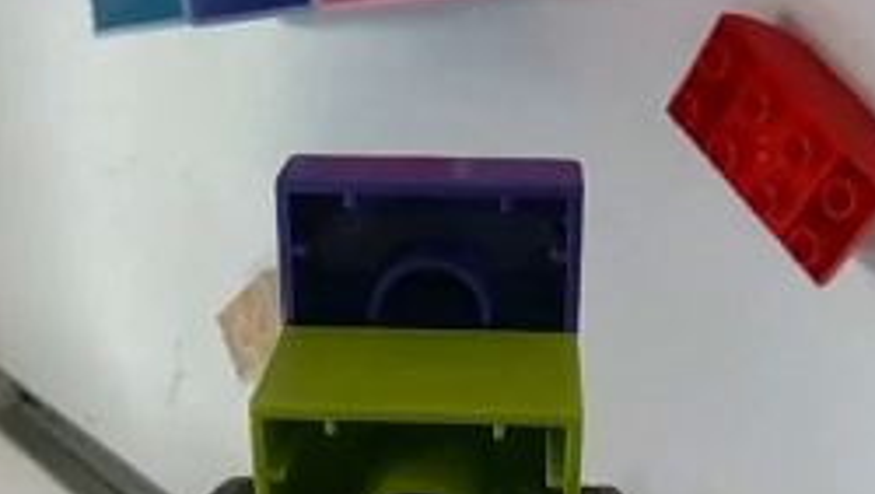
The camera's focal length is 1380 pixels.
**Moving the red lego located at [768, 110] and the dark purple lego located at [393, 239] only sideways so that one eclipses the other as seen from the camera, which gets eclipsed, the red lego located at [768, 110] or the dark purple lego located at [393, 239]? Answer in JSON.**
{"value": "the red lego"}

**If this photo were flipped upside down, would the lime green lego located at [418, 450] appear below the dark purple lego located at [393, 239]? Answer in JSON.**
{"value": "no"}

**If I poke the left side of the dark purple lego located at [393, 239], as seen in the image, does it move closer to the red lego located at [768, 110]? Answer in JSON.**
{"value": "yes"}

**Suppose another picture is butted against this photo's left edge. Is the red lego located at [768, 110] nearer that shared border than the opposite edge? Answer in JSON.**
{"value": "no"}

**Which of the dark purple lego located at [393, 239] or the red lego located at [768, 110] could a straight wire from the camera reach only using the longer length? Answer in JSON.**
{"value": "the red lego"}

